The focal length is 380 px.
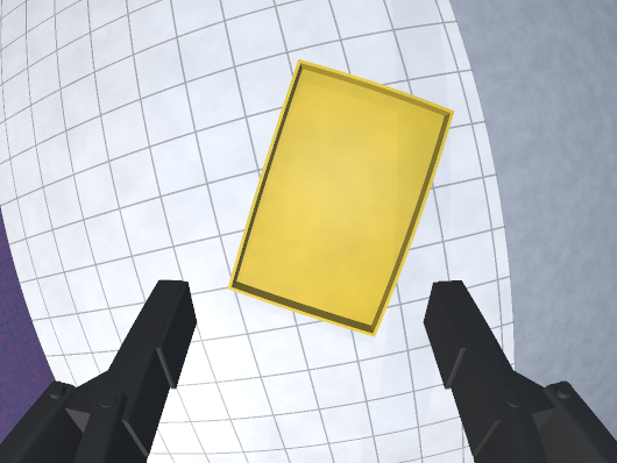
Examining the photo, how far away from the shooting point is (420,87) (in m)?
0.35

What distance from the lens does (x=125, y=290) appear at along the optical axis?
0.41 m

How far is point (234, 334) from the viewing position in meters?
0.40

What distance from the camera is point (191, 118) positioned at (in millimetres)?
371

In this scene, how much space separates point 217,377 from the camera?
1.359 ft

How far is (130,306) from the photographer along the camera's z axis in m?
0.41

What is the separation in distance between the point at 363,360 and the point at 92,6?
1.752ft

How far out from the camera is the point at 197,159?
0.38m

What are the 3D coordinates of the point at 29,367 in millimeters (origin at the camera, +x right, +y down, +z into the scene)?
(-432, 213, 451)

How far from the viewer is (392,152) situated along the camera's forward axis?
360 mm

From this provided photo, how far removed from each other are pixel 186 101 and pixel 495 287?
38.6 centimetres

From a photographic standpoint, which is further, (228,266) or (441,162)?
(228,266)

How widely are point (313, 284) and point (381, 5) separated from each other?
30.1cm

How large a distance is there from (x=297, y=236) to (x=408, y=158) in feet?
0.44

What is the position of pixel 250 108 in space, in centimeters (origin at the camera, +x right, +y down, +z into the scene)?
(-5.8, -12.4, 36.6)

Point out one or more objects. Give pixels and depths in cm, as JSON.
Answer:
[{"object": "tray", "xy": [339, 197], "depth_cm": 37.0}]

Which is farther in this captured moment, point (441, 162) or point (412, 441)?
point (412, 441)

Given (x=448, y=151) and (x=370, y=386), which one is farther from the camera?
(x=370, y=386)
